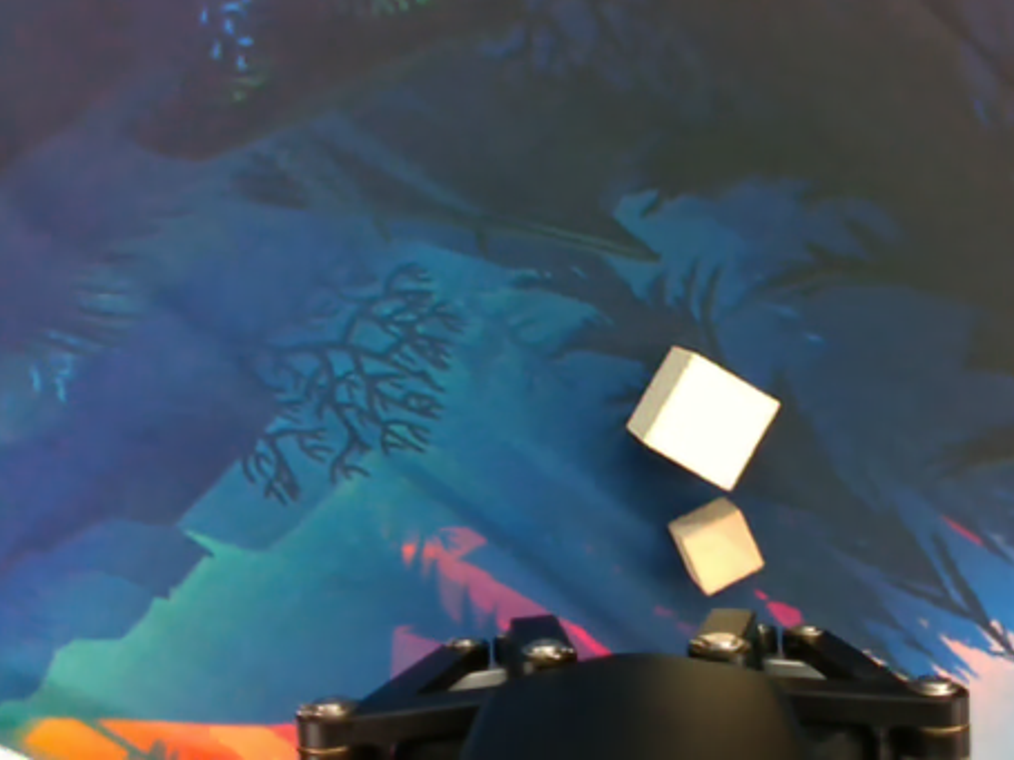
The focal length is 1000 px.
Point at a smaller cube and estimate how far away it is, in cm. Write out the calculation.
Location: (716, 547)
Edges: (698, 508), (735, 582)
Apparent span = sqrt((735 - 698)**2 + (582 - 508)**2) = 83 px
Real span ~ 2.5 cm
Distance = focal length * real span / apparent span = 1000 * 2.5 / 83 = 30.1 cm
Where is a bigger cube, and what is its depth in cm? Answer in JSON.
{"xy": [703, 417], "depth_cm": 29.1}
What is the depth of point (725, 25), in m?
0.312
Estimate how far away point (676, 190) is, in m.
0.314
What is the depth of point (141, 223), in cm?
28.7
